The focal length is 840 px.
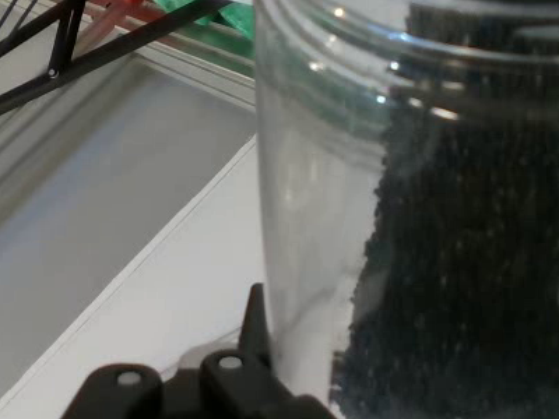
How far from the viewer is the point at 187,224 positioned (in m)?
0.822

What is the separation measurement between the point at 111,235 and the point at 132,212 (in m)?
0.032

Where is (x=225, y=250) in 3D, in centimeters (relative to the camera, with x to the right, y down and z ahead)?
(-4.9, 3.8, 77.6)

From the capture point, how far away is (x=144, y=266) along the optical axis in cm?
81.4

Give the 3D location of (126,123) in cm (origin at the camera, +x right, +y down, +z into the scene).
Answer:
(-17.9, -10.1, 98.0)

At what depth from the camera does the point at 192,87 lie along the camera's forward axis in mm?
961

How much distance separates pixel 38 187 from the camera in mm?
985

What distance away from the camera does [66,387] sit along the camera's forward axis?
76.4 cm

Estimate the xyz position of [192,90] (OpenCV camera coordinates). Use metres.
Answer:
(-0.100, -0.137, 0.958)

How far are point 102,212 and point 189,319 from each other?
0.687ft

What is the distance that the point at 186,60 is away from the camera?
90.8cm

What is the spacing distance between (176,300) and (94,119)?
338 mm

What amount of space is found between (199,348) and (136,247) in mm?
190

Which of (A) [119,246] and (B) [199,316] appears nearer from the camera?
(B) [199,316]

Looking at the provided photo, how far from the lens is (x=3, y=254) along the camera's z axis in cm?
93.9

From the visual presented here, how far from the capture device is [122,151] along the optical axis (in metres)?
0.951

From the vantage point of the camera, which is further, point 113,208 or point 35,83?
point 113,208

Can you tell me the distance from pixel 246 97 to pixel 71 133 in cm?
27.4

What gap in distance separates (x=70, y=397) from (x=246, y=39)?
15.14 inches

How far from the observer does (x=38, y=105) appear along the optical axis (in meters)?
0.996
